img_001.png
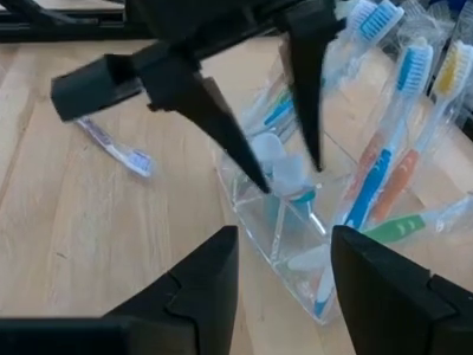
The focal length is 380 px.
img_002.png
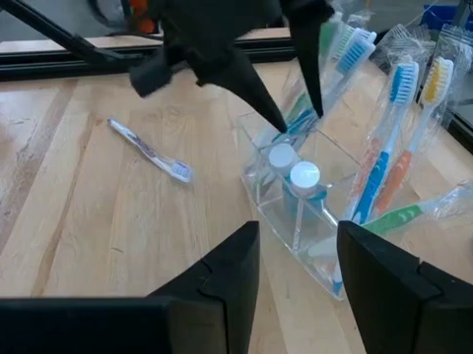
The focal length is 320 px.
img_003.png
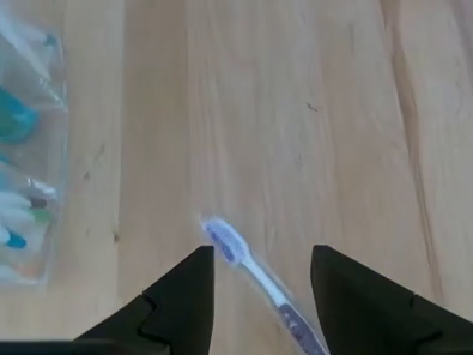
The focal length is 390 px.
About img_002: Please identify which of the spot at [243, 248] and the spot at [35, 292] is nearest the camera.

The spot at [243, 248]

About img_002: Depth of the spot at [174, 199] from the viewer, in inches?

13.7 in

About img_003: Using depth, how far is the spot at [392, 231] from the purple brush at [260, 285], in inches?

3.4 in

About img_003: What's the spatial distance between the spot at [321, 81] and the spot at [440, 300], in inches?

6.2 in

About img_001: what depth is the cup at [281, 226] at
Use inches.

12.6 in

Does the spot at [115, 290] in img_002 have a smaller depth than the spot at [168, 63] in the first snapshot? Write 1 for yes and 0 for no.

0

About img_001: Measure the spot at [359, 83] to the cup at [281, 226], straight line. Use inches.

11.2 in

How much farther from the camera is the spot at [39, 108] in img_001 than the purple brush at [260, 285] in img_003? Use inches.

7.8 in

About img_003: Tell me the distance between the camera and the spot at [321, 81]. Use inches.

10.6 in

